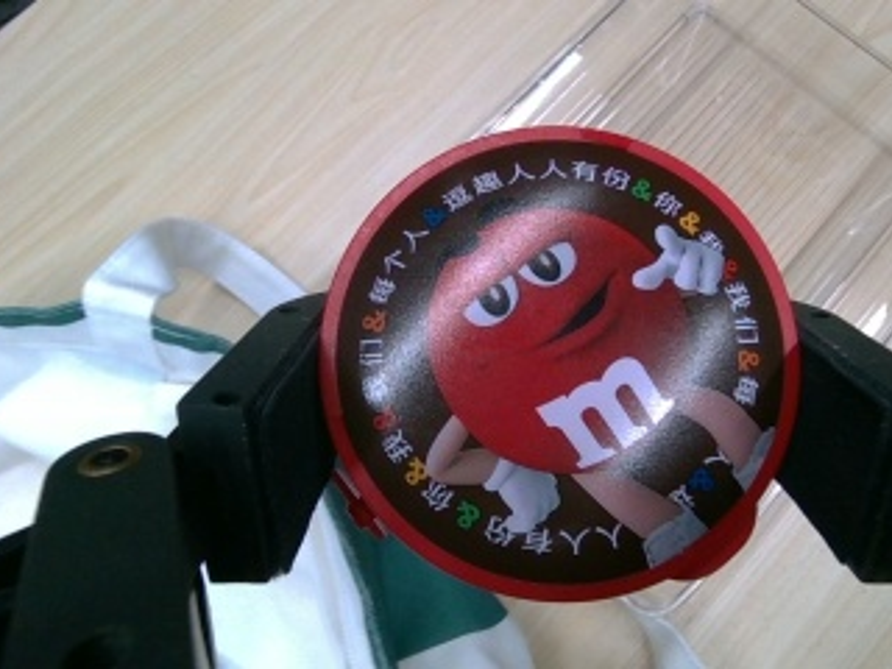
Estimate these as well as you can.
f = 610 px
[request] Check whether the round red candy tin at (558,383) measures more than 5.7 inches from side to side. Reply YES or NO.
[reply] NO
